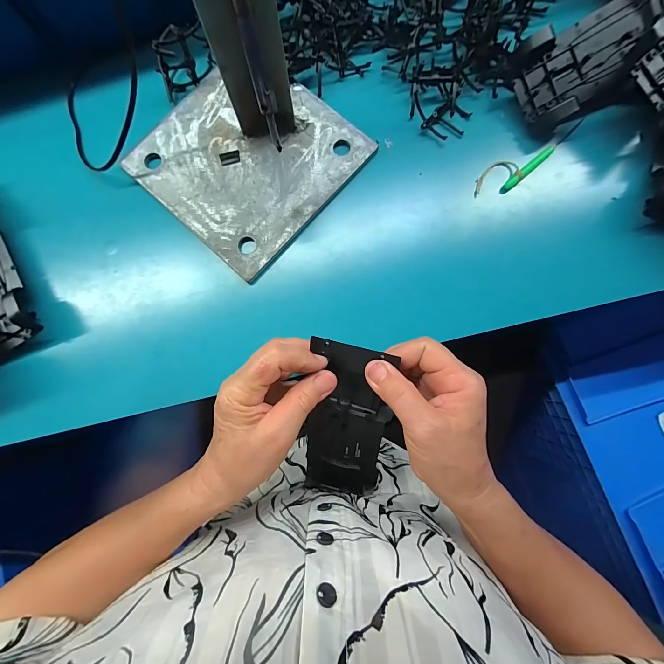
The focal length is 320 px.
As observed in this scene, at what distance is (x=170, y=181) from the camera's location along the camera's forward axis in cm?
33.5

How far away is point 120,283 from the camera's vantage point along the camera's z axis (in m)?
0.328

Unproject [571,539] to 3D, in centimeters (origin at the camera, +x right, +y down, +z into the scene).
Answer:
(42.6, 36.9, 56.2)

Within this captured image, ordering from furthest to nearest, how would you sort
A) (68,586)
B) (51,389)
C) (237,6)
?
(51,389) > (68,586) > (237,6)

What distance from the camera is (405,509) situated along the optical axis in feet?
0.942

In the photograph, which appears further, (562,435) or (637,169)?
(562,435)

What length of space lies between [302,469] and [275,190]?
308 mm

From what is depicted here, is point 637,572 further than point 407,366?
Yes

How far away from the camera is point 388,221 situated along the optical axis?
326mm

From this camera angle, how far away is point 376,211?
0.327 metres

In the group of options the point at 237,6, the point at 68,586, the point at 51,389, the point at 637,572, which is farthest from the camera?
the point at 637,572

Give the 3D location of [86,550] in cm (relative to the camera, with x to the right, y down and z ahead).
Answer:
(-18.7, 16.7, 24.2)

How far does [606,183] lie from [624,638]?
1.306ft

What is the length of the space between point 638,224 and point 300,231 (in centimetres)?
33.8

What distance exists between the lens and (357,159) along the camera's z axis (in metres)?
0.329

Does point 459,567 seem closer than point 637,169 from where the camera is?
Yes

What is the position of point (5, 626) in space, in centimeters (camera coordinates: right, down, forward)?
(-22.2, 20.0, 21.5)

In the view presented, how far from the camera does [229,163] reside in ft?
1.095

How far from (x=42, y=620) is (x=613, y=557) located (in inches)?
26.86

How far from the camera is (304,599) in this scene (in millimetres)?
187

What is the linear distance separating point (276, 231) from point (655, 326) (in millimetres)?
556

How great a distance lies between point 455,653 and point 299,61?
1.593 feet

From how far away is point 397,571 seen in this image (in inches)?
7.88
